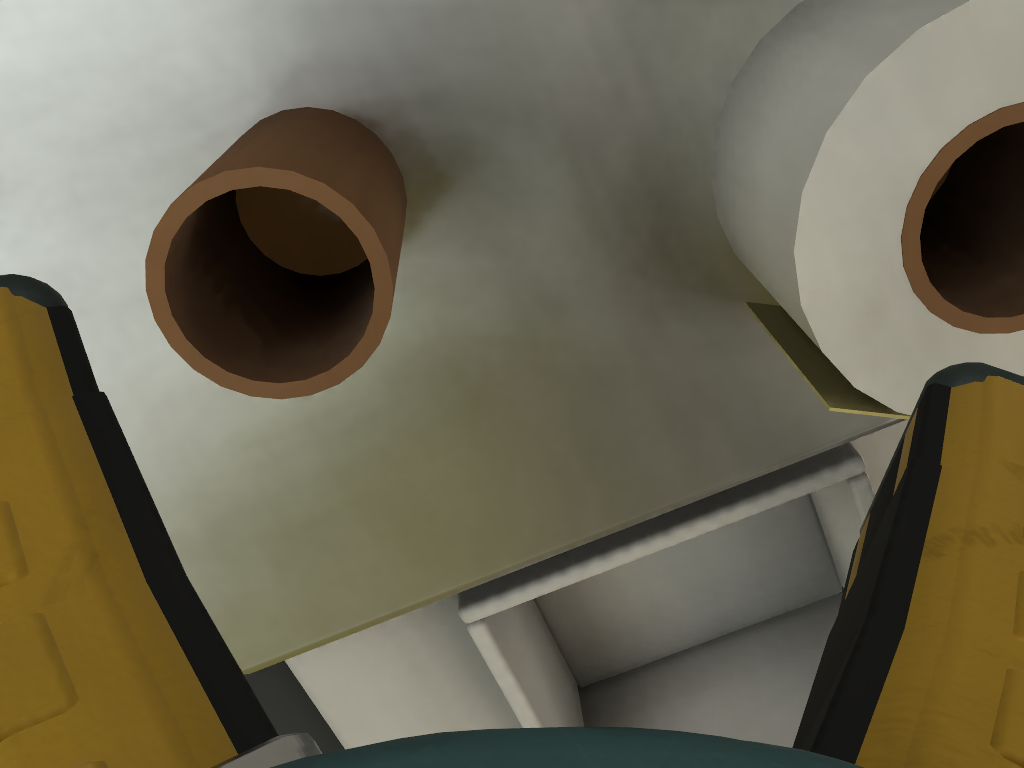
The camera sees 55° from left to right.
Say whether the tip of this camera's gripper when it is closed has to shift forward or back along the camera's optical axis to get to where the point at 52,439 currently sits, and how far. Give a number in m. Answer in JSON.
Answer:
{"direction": "back", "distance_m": 0.034}

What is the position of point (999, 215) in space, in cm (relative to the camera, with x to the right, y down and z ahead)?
(9.8, -3.4, 19.6)

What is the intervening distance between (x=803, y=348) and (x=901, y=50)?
0.226 feet

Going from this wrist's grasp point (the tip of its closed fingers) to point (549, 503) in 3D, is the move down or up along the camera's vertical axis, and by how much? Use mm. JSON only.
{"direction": "down", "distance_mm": 23}

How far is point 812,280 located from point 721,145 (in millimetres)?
53

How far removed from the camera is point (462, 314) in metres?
0.225

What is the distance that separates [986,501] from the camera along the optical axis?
0.305 feet

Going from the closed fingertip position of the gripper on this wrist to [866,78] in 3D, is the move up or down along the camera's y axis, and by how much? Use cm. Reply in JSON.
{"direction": "up", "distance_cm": 5.5}

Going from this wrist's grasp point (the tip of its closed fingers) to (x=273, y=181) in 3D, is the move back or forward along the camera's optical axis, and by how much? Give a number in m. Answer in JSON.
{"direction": "forward", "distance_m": 0.034}

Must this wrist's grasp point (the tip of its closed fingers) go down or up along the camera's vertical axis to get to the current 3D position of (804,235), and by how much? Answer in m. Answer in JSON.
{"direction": "up", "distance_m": 0.032}

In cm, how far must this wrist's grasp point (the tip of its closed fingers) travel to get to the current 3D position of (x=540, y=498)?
13.1

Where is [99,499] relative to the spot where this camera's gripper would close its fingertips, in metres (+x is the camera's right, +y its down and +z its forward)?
(-0.033, 0.002, -0.038)

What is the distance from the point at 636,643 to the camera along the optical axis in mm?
371

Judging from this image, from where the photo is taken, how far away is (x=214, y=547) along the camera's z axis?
0.248 m

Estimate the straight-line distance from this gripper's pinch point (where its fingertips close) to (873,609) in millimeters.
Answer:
49

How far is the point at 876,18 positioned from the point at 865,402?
0.067 metres

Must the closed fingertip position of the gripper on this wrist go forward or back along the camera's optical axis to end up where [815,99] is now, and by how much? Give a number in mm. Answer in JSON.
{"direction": "forward", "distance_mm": 46}

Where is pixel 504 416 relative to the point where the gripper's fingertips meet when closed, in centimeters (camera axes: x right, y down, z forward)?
(-0.1, 0.0, 11.9)

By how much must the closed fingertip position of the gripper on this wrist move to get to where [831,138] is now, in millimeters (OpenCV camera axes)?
(52, -46, 37)

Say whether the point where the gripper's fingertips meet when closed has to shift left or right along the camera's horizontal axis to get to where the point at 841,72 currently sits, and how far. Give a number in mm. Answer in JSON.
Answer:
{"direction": "right", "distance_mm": 55}
